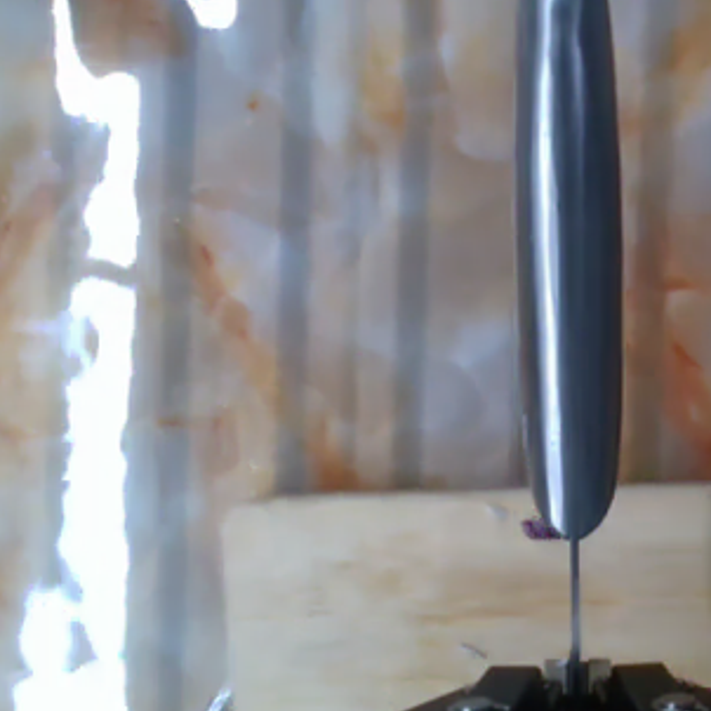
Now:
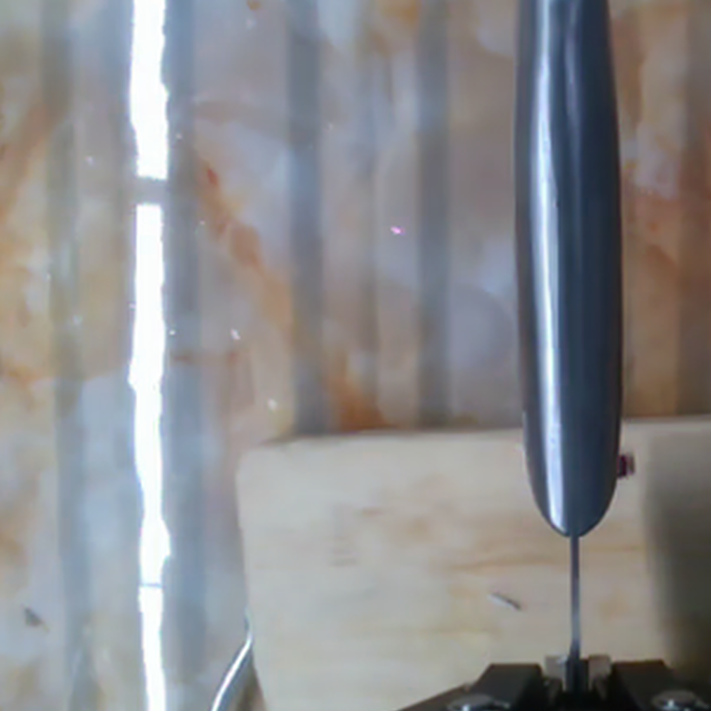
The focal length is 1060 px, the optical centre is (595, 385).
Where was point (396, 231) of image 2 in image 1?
[377, 309]
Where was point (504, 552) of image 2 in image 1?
[471, 605]
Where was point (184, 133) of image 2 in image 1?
[182, 217]
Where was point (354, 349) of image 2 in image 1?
[334, 417]
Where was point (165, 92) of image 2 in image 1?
[165, 180]
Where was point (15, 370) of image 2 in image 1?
[8, 430]
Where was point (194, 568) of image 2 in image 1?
[172, 619]
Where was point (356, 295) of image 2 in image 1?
[338, 367]
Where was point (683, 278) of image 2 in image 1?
[637, 359]
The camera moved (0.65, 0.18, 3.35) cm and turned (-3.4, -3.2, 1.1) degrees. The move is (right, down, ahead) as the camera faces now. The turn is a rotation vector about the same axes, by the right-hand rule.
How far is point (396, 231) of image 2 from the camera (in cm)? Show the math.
Same point in image 1: (377, 309)
Lens distortion: small
Without the rotation = (377, 309) rotated by (3.4, 3.2, -1.1) degrees = (435, 250)
Disparity in x = 435 − 396 = 39 px
Pixels from centre = 435 − 595 = -160 px
Depth = (focal length × move right − pixels from centre × move ahead) ÷ disparity = (1060 × 0.65 − (-160) × 3.35) ÷ 39 = (689 − (-536)) ÷ 39 = 1225 ÷ 39 = 31.4 cm
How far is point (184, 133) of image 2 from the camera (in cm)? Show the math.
Same point in image 1: (182, 217)
Lens distortion: small
Without the rotation = (182, 217) rotated by (3.4, 3.2, -1.1) degrees = (241, 163)
Disparity in x = 241 − 184 = 57 px
Pixels from centre = 241 − 595 = -354 px
Depth = (focal length × move right − pixels from centre × move ahead) ÷ disparity = (1060 × 0.65 − (-354) × 3.35) ÷ 57 = (689 − (-1185.9)) ÷ 57 = 1874.9 ÷ 57 = 32.9 cm
